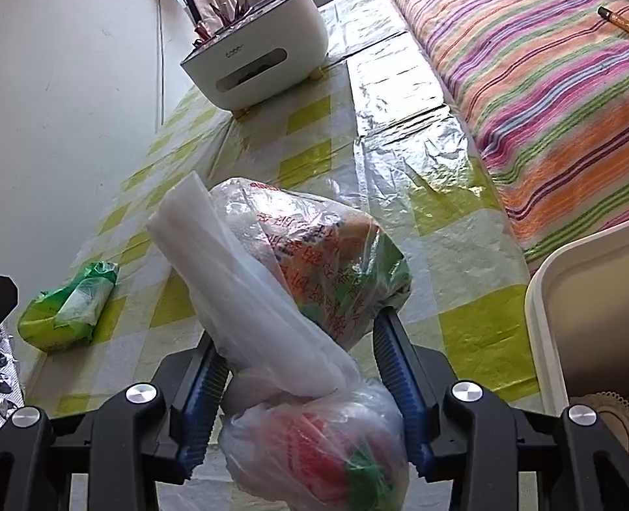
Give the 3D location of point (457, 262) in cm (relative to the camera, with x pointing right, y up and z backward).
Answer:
(7.6, -0.4, -20.3)

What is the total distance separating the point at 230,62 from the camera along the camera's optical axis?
1.567 feet

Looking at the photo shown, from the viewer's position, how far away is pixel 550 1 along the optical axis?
31.8cm

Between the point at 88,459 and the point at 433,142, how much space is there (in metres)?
0.285

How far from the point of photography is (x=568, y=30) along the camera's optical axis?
10.86 inches

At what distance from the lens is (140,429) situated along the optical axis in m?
0.069

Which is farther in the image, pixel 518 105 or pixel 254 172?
pixel 254 172

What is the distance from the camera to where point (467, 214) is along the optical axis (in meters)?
0.220

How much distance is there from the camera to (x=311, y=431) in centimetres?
7.6

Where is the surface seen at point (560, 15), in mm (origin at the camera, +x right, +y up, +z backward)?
(255, 236, -296)

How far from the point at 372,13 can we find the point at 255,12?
0.238 m

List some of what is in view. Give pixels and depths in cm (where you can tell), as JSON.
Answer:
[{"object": "knotted clear plastic bag", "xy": [303, 327]}, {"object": "smooth white rectangular bin", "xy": [628, 230], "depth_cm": 14.4}]

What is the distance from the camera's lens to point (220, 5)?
1.491 m

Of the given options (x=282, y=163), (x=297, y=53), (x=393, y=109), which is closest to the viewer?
(x=393, y=109)

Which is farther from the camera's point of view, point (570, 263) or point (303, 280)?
point (570, 263)

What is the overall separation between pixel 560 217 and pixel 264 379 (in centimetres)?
21.7

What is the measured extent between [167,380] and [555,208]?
23.7 centimetres

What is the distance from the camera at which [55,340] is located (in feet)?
1.132
